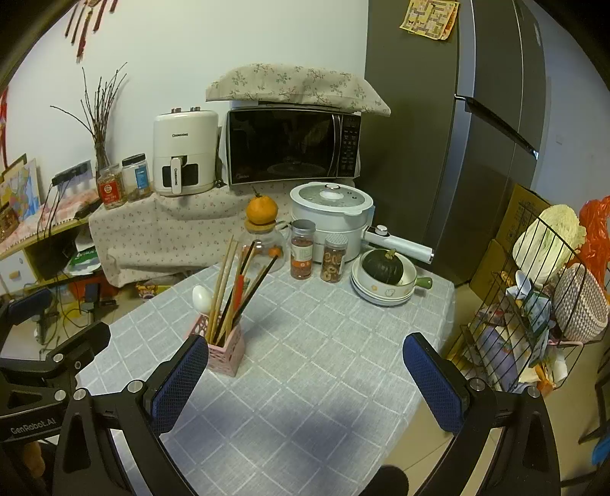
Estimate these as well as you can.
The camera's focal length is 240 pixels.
farther of the white electric pot at (331, 213) and the pink perforated utensil holder at (224, 351) - the white electric pot
farther of the spot at (167, 191) and the dark squash at (383, 266) - the spot at (167, 191)
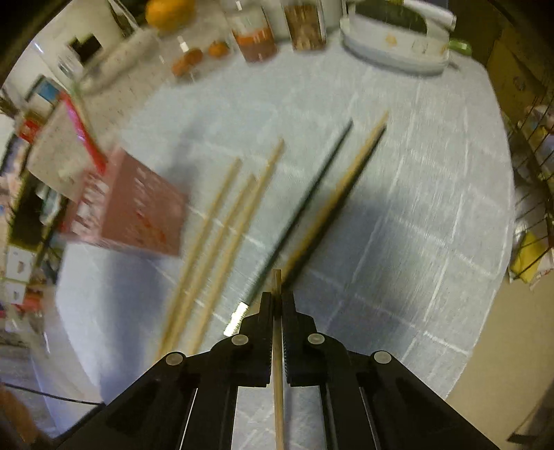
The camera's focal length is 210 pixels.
farther of the spot at (97, 259) and the spot at (303, 426) - the spot at (97, 259)
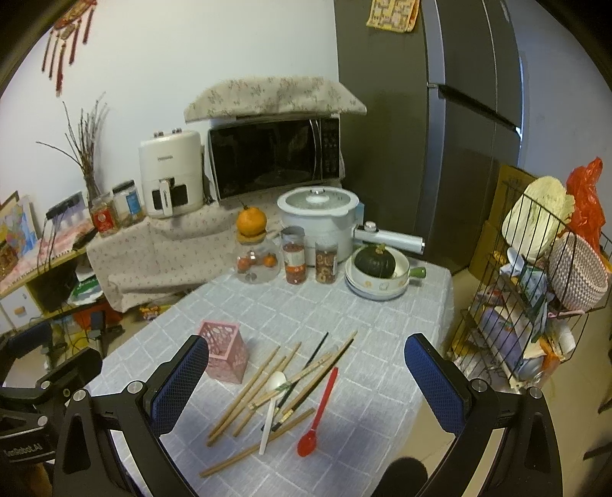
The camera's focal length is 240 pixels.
farther of the white spoon at (272, 401) and the spot at (425, 137) - the spot at (425, 137)
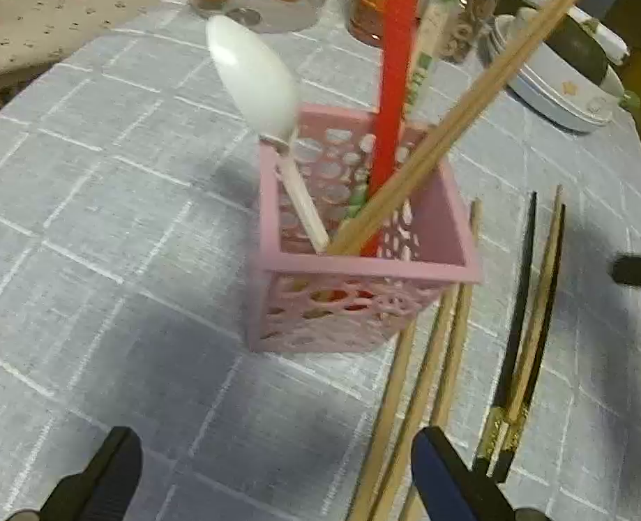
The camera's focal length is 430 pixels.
farther of the red stick at (395, 85) and the white plastic spoon at (256, 78) - the red stick
